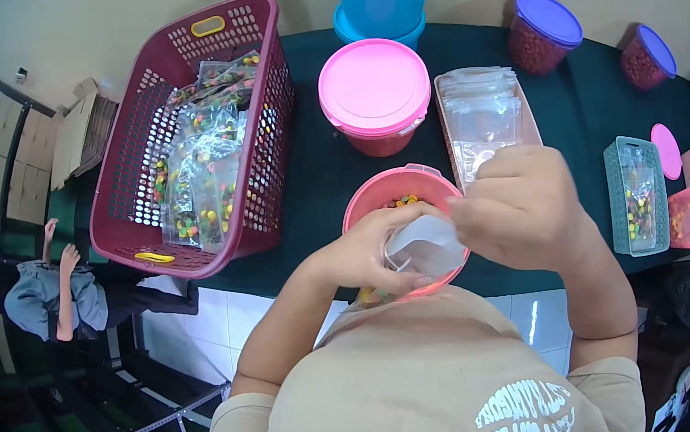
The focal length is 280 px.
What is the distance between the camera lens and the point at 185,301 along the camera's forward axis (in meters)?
1.54

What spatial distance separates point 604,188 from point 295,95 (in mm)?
913

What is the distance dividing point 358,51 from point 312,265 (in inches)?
16.10

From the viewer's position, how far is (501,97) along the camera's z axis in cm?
55.2

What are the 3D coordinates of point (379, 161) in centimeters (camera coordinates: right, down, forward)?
(8.9, -14.0, 70.3)

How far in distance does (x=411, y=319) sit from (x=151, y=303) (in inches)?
68.97

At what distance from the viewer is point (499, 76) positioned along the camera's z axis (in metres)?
0.53

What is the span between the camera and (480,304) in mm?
407

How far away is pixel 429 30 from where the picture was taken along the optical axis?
674 millimetres

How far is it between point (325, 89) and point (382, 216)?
0.33 meters

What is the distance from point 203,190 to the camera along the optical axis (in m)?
0.57

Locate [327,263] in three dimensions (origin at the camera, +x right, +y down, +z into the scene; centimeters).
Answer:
(-1.7, 4.6, 26.8)

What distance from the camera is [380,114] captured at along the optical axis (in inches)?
18.19

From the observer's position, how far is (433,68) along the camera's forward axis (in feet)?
2.21

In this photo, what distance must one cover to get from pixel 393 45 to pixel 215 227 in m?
0.52

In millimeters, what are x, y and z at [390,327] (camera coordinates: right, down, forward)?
(53, 135, 316)

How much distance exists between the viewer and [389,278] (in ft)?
0.77
